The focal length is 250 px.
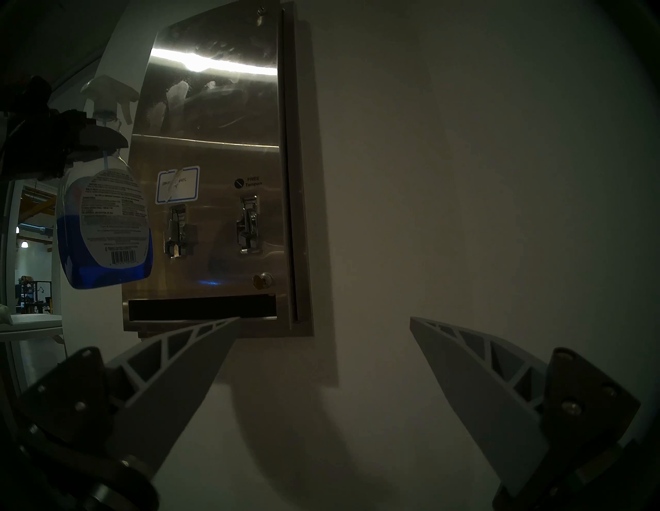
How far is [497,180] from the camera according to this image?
37.9 centimetres

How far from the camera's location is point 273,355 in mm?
397

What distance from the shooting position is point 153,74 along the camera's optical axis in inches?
17.01

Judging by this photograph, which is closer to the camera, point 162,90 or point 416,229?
point 416,229

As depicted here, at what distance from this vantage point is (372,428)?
0.363 m

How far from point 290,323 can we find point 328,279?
9.3 centimetres

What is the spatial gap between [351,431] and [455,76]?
0.640 m

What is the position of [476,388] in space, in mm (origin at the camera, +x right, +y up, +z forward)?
(43, -38, 64)

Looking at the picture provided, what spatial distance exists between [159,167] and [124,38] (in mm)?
614

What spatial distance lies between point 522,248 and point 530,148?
17.7 cm

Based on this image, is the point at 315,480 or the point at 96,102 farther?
the point at 315,480

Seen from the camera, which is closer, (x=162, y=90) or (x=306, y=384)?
(x=306, y=384)

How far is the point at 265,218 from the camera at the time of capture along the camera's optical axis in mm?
366

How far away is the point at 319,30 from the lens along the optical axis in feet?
1.495

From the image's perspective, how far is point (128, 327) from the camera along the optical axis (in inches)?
14.98

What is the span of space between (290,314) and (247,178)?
0.215 meters

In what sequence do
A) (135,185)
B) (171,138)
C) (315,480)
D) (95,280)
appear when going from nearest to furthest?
(95,280), (135,185), (315,480), (171,138)

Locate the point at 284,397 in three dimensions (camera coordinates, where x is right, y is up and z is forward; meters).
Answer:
(-0.066, -0.233, 0.387)

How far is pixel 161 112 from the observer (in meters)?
0.415

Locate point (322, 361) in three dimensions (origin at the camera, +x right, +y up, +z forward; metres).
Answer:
(-0.006, -0.171, 0.387)

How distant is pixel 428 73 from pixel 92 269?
589mm

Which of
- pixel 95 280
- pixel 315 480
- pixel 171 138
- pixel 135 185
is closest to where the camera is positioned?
pixel 95 280

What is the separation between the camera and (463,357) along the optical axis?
72mm
